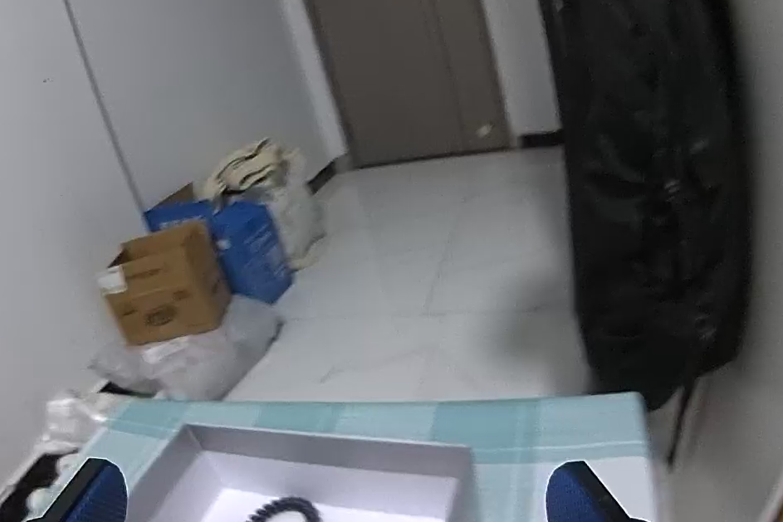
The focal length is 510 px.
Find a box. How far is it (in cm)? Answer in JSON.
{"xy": [166, 289], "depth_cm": 116.5}
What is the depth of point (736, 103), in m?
0.289
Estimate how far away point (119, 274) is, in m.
1.149
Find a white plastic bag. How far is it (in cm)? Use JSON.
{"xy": [189, 368], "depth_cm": 112.1}
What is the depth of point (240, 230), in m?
1.385
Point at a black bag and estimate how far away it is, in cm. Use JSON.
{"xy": [650, 105], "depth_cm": 29.4}
